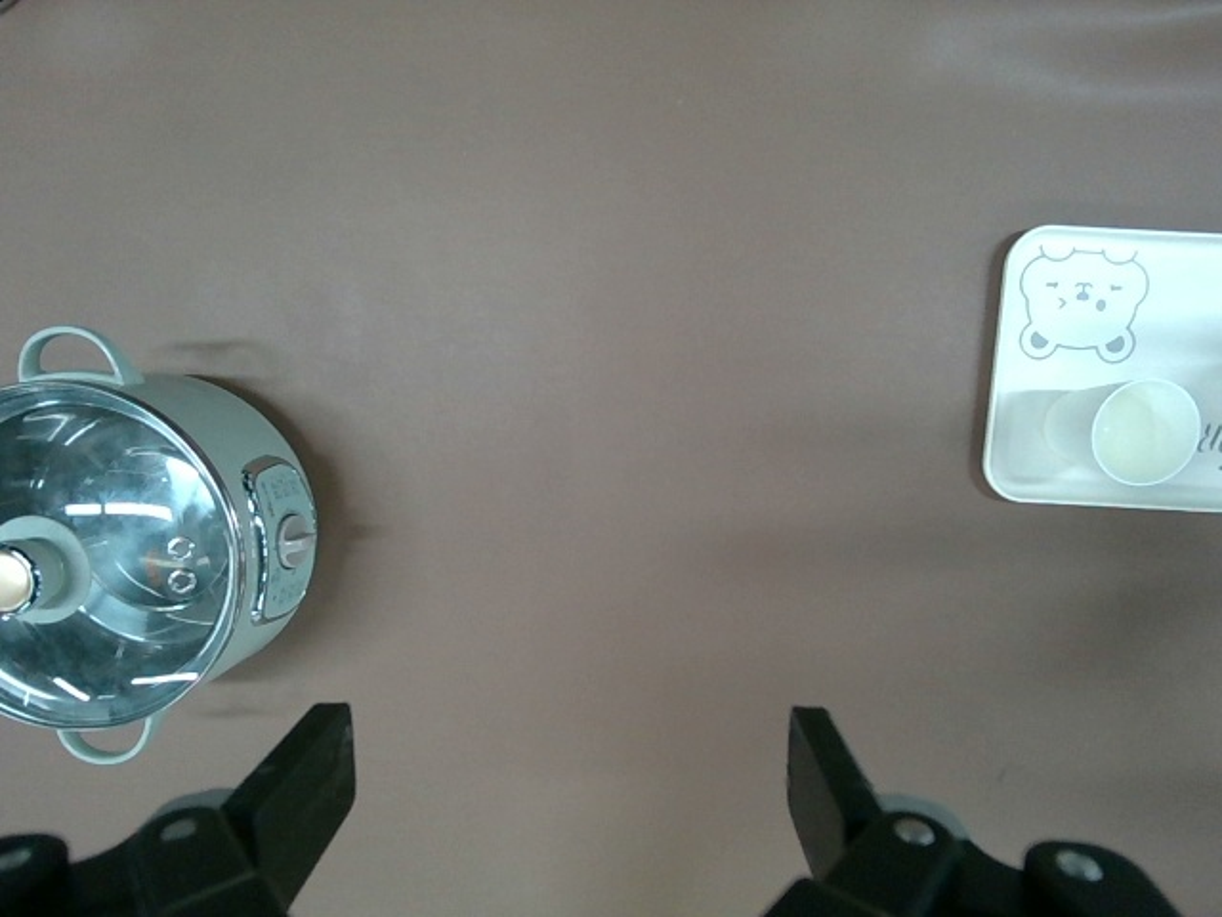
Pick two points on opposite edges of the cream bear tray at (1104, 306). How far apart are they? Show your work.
Real size ≈ 22.2 cm
Edges: (1101, 505), (1115, 231)
Size in the image = √((1115 - 1101)² + (505 - 231)²) = 274 px
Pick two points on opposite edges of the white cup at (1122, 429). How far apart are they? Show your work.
Real size ≈ 7.1 cm
Edges: (1122, 383), (1122, 482)
Size in the image = 482 - 383 = 99 px
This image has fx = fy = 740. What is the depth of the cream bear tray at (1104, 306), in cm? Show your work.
Distance from the camera = focal length · real size / size in the image = 740 · 22.2 / 274 = 60.0 cm
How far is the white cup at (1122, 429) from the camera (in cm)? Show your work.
Distance from the camera = focal length · real size / size in the image = 740 · 7.1 / 99 = 53.1 cm
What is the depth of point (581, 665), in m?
0.638
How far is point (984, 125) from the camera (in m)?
0.583
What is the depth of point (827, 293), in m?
0.599
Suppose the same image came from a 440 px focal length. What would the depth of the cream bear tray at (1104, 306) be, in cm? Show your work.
Distance from the camera = focal length · real size / size in the image = 440 · 22.2 / 274 = 35.6 cm
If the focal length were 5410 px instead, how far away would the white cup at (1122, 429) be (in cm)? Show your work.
Distance from the camera = focal length · real size / size in the image = 5410 · 7.1 / 99 = 388.0 cm
